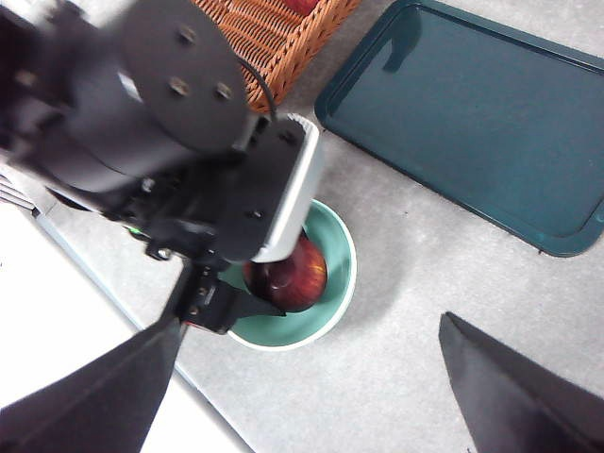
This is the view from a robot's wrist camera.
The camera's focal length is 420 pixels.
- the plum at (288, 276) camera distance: 30.6 centimeters
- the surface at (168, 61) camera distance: 13.6 centimeters
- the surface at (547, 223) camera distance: 31.9 centimeters
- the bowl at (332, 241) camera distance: 33.3 centimeters
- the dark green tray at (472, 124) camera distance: 36.4 centimeters
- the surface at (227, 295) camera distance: 25.9 centimeters
